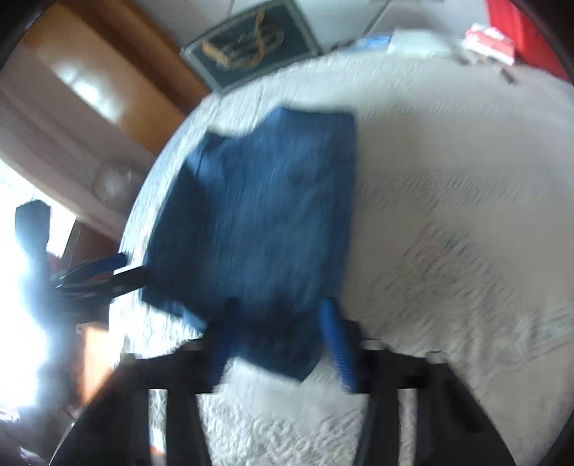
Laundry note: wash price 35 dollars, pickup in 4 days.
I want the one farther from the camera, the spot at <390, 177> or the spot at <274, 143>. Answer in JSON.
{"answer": "spot at <274, 143>"}

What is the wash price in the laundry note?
35 dollars

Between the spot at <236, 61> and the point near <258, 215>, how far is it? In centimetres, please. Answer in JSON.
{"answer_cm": 43.3}

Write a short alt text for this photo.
A dark blue piece of fabric lies on a table with a patterned pale cover, with black gripper parts in the foreground.

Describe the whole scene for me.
A dark piece of fabric is spread on a table with a pale, lacy-patterned cover. Black gripper parts reach in from the bottom and left edges, and a few blurry items, including a dark flat object and something red and white, sit along the far side. Bright light comes in at the left.

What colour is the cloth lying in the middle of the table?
Dark blue

